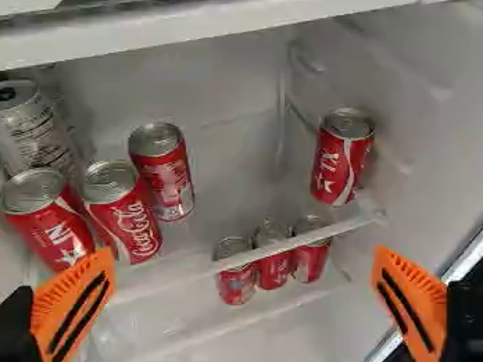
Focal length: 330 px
Query: Camera's view: is rightward or leftward the way to push the large red can at (275, 268) so it ends up touching the red drink can at (114, 192)?
Result: leftward
Query: Which side of the large red can at (275, 268), left or right in the camera view, faces away from the red drink can at (114, 192)?
Result: right
Query: Suppose a radar at the camera lens pinged once. Would the echo off the large red can at (275, 268) arrive before the echo off the red drink can at (114, 192)?
Result: no
Query: If a depth image from this camera shows near things brighter, would the red drink can at (114, 192) appear darker than the large red can at (275, 268)?
Result: no
